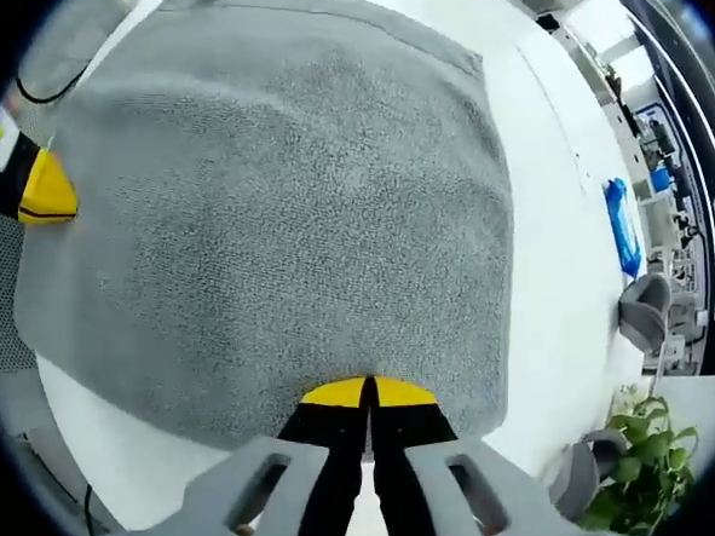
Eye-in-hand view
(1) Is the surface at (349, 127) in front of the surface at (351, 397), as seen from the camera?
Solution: no
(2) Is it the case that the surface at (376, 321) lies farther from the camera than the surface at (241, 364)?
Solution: yes
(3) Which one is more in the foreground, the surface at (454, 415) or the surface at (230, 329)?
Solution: the surface at (230, 329)
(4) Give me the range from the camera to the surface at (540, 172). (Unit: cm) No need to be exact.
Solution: about 18 cm
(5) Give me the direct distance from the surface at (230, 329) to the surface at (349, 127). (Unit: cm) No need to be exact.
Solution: about 12 cm
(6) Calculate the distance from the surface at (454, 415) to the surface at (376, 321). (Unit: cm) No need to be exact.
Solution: about 8 cm
